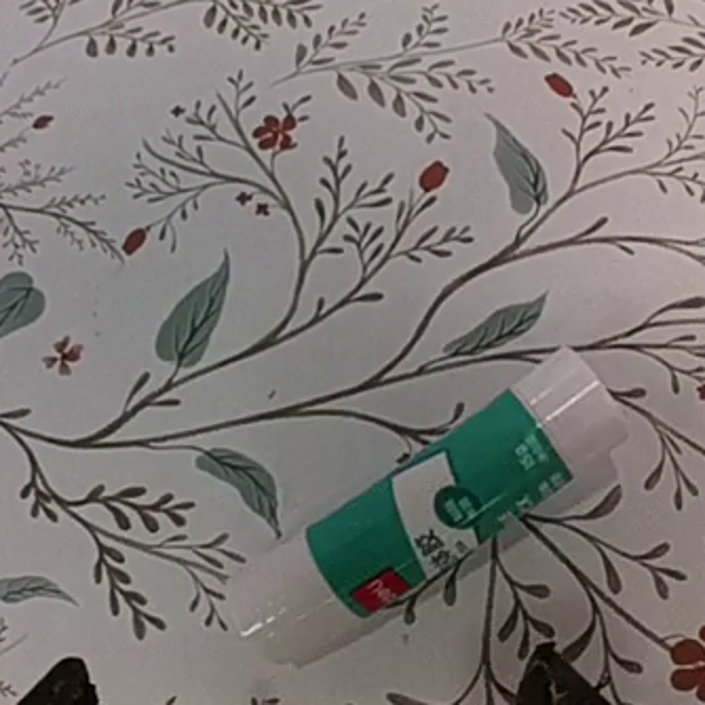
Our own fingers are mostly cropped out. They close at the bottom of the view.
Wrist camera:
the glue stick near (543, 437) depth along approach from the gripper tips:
1.9in
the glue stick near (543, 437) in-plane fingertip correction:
Right 1.8in, up 0.4in
